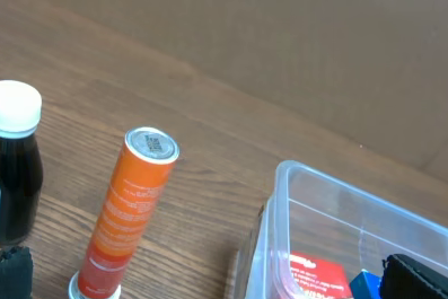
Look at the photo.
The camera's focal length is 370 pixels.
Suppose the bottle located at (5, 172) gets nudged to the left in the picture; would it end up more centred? no
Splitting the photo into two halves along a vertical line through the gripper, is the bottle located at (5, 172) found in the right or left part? left
